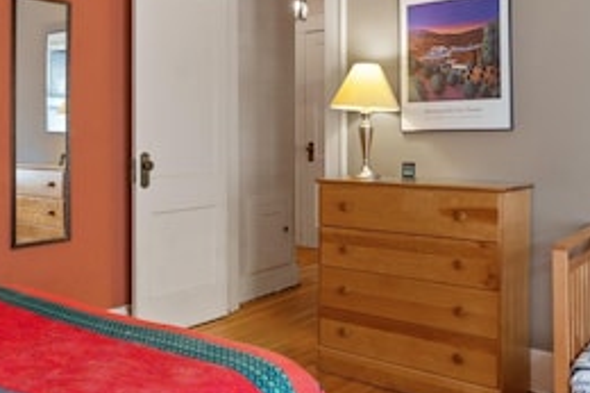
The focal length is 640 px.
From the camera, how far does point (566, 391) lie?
237cm

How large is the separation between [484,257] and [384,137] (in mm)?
936

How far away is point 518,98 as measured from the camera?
3046mm

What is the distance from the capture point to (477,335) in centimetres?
282

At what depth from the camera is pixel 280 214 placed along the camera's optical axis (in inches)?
189

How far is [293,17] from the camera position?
4.85 m

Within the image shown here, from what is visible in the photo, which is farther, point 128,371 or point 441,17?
point 441,17

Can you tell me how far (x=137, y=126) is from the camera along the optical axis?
3.49 meters

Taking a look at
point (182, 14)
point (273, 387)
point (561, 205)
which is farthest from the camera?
point (182, 14)

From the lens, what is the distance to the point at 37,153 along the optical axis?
311 centimetres

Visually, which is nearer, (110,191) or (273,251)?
(110,191)

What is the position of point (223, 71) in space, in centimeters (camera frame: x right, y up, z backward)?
(-47, 81, -399)

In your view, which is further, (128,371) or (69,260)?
(69,260)

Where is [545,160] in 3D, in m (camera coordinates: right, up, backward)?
(1.11, 0.18, -3.01)

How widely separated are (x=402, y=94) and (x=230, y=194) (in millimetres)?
1383

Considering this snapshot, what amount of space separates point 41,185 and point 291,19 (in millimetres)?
2483

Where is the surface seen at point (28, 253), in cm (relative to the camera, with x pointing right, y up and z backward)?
(-135, -28, -312)

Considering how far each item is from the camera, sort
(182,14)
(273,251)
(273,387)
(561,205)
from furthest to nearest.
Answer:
(273,251), (182,14), (561,205), (273,387)

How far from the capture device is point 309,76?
20.7 feet

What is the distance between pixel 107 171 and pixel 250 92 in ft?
4.48

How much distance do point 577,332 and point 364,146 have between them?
1.32 m

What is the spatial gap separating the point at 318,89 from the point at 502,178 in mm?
3258

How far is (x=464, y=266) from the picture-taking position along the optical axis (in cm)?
282
